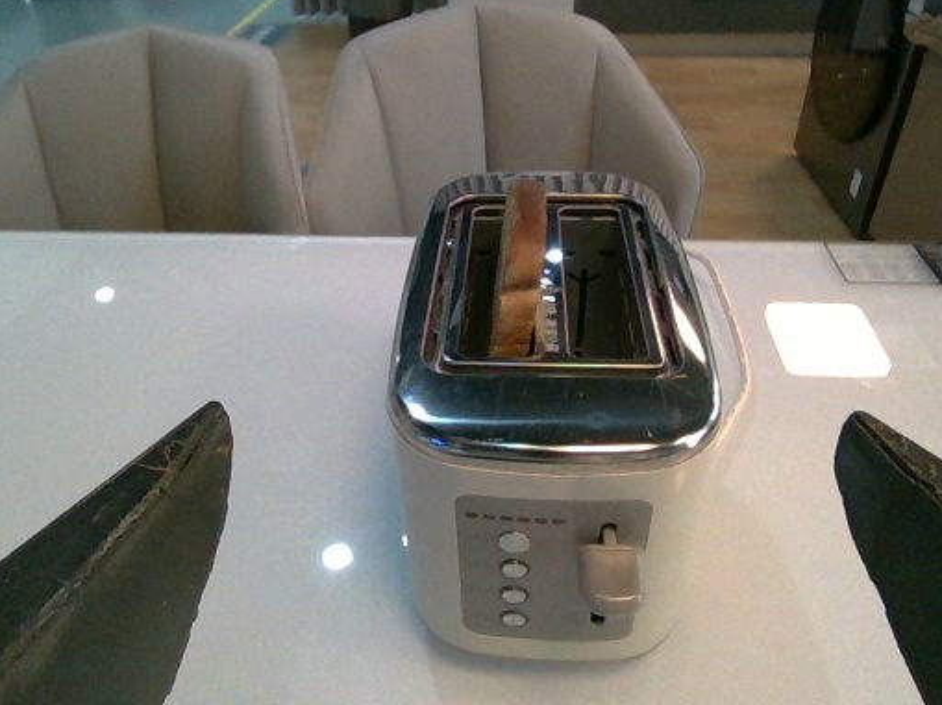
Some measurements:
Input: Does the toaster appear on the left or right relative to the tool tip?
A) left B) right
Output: B) right
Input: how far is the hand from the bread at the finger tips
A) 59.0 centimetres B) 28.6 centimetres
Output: B) 28.6 centimetres
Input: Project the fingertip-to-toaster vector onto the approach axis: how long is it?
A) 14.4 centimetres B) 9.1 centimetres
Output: A) 14.4 centimetres
